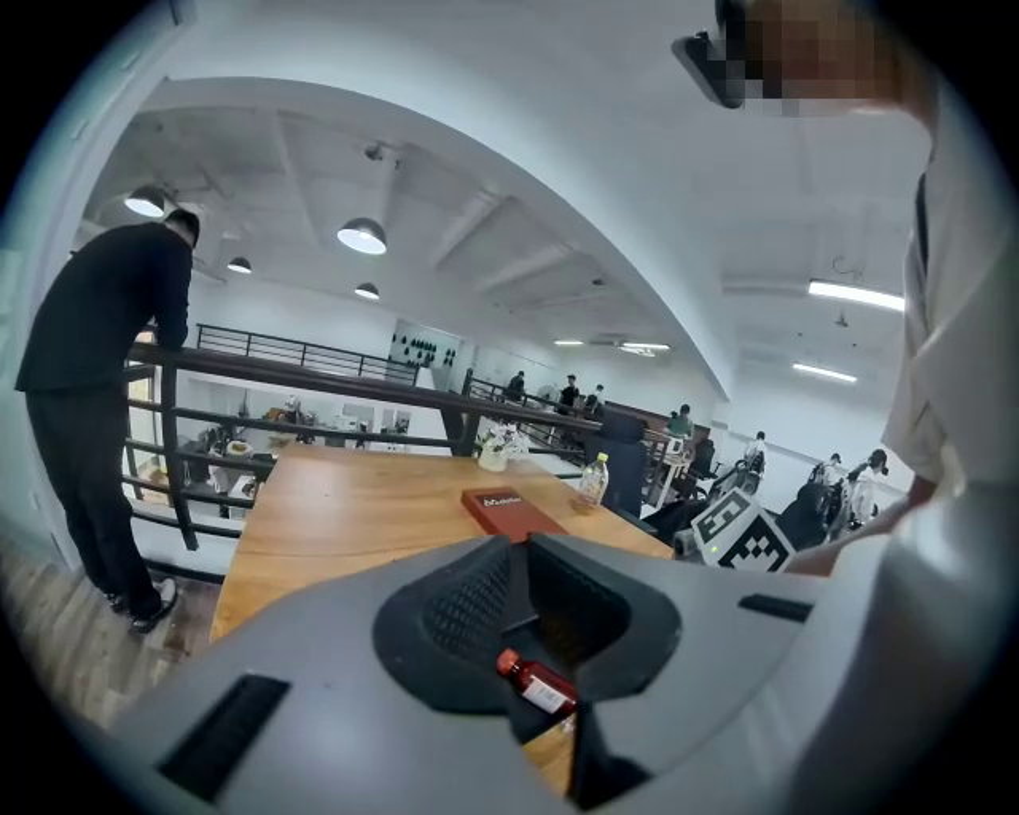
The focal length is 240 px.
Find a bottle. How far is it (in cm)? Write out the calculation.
Position in the image: (593, 487)
Edges: (587, 506), (600, 453)
Span in pixels = √((600 − 587)² + (506 − 453)²) = 55 px
Physical span ≈ 17.7 cm
Depth = focal length × physical span ÷ span in pixels = 240 × 17.7 ÷ 55 = 77.2 cm
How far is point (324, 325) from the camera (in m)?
4.591
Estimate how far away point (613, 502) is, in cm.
115.8
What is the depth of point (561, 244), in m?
3.327
